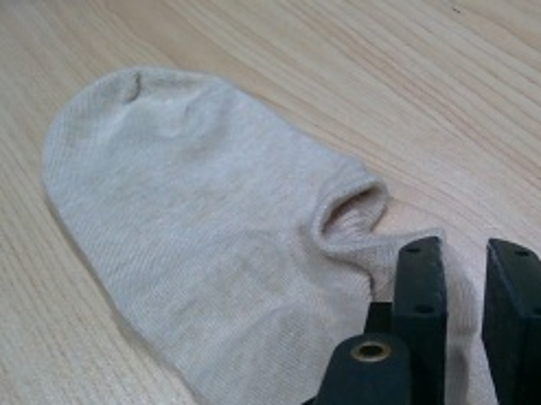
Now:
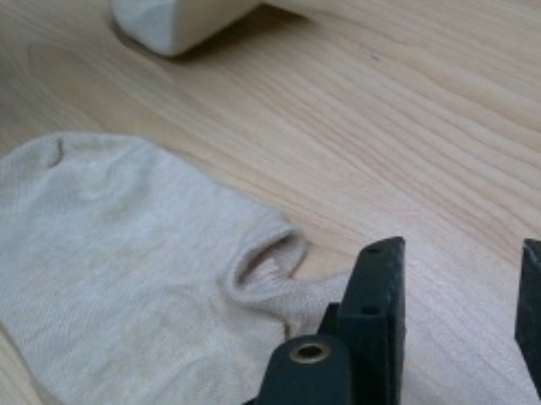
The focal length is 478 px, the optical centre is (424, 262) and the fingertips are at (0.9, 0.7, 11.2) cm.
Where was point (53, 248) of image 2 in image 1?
[134, 183]
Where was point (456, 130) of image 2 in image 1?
out of view
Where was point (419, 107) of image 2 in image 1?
[504, 65]
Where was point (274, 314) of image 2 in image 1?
[360, 267]
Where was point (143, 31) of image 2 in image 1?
out of view
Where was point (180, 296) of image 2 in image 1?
[262, 241]
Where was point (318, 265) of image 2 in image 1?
[399, 221]
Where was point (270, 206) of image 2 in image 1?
[350, 157]
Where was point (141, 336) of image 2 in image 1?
[222, 278]
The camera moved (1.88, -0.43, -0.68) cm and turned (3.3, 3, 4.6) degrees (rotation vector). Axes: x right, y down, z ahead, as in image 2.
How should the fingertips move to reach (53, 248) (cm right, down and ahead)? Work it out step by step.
Match in image 1: (134, 183)
Lens distortion: small
Without the rotation = (134, 183) rotated by (-3.3, -3, -4.6) degrees = (96, 234)
Shift in x = 96 − 53 = 43 px
Pixels from centre = 96 − 424 = -328 px
Depth = (focal length × move right − pixels from centre × move ahead) ÷ shift = (478 × 1.88 − (-328) × (-0.68)) ÷ 43 = (898.64 − 223.04) ÷ 43 = 675.6 ÷ 43 = 15.7 cm
Right of the camera = (x − centre x) × depth ÷ focal length = (53 − 424) × 15.7 ÷ 478 = -12.2 cm
Down from the camera = (y − centre y) × depth ÷ focal length = (248 − 262) × 15.7 ÷ 478 = -0.5 cm
Offset = (right, down, depth) − fingertips = (-12.2, -0.5, 15.7) − (0.9, 0.7, 11.2) = (-13.1, -1.2, 4.5) cm
Is that point where the fingertips would close? no
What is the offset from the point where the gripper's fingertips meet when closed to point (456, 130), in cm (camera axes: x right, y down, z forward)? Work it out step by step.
Match in image 1: out of view, so can't triangulate
Depth ≈ 20.4 cm
Right of the camera = (x − centre x) × depth ÷ focal length = (456 − 424) × 20.4 ÷ 478 = 1.4 cm
Down from the camera = (y − centre y) × depth ÷ focal length = (130 − 262) × 20.4 ÷ 478 = -5.6 cm
Offset = (right, down, depth) − fingertips = (1.4, -5.6, 20.4) − (0.9, 0.7, 11.2) = (0.5, -6.3, 9.2) cm
Is that point where the fingertips would close? no
